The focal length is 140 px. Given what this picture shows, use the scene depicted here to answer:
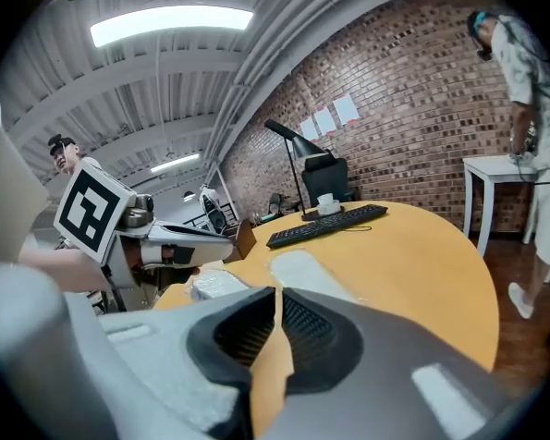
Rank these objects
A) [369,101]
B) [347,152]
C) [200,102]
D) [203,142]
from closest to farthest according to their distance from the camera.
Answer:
[369,101] < [347,152] < [200,102] < [203,142]

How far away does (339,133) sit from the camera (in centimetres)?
135.4

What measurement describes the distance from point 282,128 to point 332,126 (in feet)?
4.04

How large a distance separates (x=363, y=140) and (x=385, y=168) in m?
0.37

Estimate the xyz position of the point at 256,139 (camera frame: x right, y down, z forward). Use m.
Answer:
(-0.374, -1.614, 2.534)

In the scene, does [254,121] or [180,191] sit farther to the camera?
[180,191]

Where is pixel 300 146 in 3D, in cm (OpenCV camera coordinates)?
(11.2, -32.1, 55.9)

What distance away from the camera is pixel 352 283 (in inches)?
9.04

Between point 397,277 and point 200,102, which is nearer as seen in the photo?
point 397,277

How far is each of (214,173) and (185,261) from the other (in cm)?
536.7

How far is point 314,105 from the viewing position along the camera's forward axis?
54.87 inches

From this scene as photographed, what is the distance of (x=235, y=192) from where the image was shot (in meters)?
4.51

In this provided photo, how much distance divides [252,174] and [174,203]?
311.3 centimetres

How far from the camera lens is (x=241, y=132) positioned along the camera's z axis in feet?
9.24

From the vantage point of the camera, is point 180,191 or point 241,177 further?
point 180,191

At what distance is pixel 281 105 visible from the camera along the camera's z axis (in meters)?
1.75

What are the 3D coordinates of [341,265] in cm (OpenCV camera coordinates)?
(15.0, 10.4, 28.8)

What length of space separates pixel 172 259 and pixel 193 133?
11.184ft

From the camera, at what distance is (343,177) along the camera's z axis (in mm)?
1287

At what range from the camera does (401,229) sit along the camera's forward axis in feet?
0.98

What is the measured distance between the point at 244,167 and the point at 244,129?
0.93 m

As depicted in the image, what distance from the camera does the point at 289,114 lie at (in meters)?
1.72

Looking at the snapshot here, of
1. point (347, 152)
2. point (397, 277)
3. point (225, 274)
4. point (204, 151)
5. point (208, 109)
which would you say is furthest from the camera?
point (204, 151)
